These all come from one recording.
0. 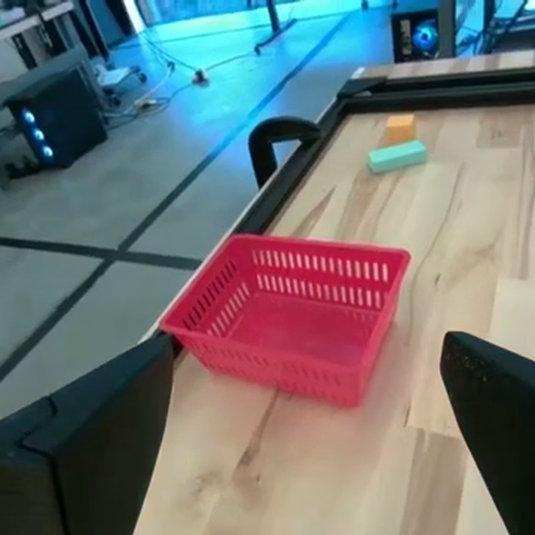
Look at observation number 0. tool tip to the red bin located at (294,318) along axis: 26.3 centimetres.
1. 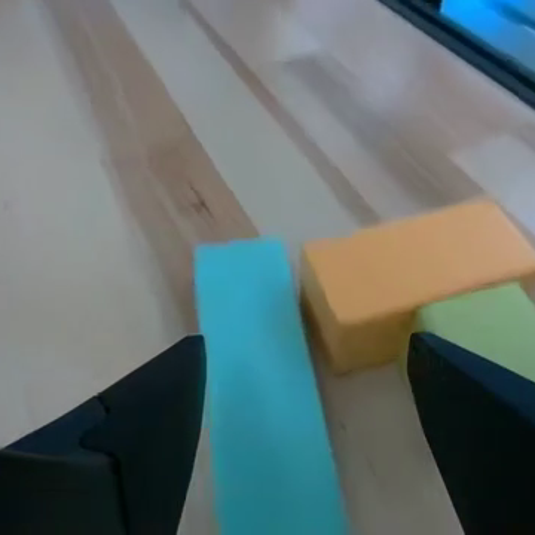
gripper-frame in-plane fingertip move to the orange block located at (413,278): Right 3.0 centimetres / up 1.1 centimetres.
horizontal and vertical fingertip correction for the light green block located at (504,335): Right 4.8 centimetres / up 0.2 centimetres.
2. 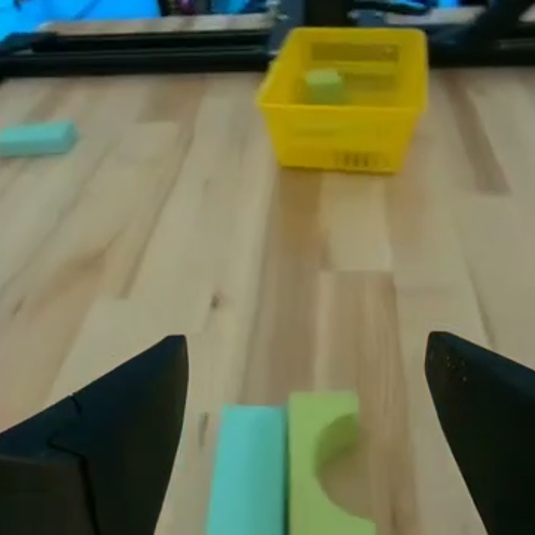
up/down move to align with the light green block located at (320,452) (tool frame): Down 7.3 centimetres.
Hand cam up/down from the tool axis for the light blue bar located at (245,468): Down.
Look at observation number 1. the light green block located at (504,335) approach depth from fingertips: 0.7 centimetres.
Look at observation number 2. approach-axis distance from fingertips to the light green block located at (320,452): 5.4 centimetres.
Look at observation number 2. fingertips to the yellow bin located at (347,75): Right 6.7 centimetres / up 7.6 centimetres / forward 38.0 centimetres.
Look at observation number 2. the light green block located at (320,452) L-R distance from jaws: Right 1.2 centimetres.
